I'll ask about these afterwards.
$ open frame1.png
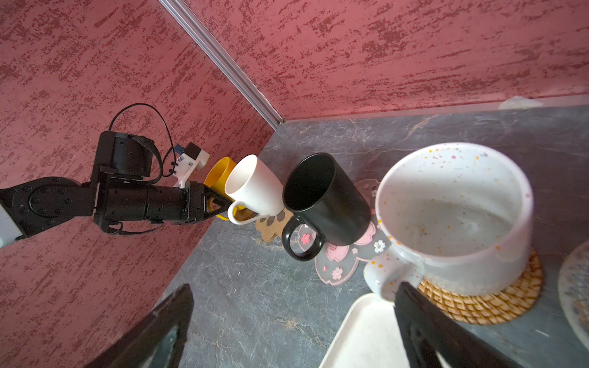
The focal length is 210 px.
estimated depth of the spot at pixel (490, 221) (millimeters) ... 191
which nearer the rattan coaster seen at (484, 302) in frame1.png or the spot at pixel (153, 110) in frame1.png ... rattan coaster seen at (484, 302) in frame1.png
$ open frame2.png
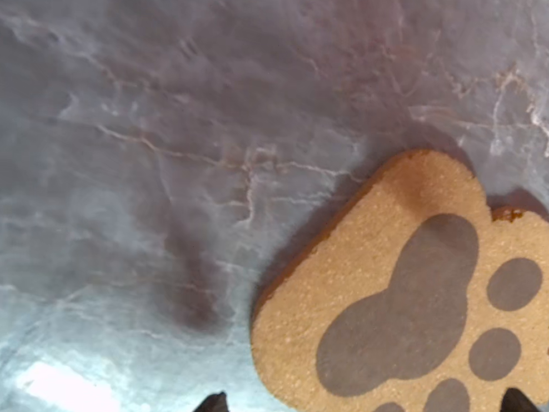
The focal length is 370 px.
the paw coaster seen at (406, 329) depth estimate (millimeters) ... 121
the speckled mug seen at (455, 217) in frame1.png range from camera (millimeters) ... 215
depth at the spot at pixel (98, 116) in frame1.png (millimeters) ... 469
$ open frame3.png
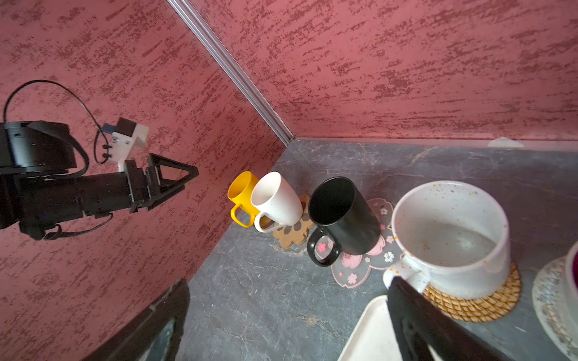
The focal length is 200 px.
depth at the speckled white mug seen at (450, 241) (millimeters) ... 256
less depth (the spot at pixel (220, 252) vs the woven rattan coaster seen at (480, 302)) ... woven rattan coaster seen at (480, 302)
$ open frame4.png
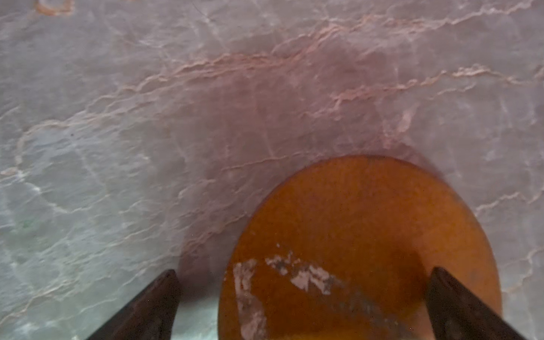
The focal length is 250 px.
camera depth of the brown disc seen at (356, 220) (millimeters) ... 88
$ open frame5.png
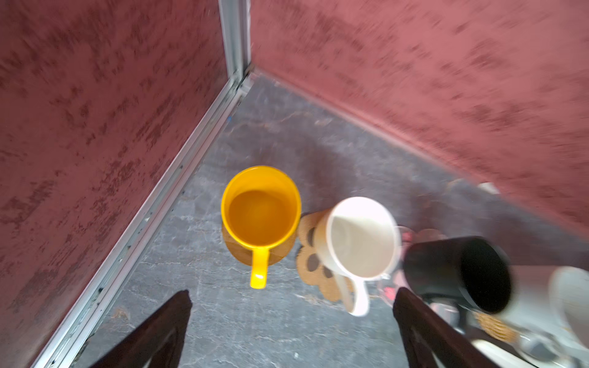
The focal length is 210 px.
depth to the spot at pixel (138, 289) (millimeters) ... 262
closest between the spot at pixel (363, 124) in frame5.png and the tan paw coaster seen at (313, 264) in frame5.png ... tan paw coaster seen at (313, 264) in frame5.png
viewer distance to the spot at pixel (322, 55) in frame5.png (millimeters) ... 355
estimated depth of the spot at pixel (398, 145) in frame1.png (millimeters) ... 322
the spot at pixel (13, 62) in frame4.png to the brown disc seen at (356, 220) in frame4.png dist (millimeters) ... 143
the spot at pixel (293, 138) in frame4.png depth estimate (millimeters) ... 106
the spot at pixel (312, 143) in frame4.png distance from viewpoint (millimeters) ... 106
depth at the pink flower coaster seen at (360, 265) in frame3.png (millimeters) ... 318
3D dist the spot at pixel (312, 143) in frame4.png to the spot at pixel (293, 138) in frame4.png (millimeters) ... 8
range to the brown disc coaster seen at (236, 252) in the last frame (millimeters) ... 289
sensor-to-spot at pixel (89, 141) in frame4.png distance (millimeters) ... 107
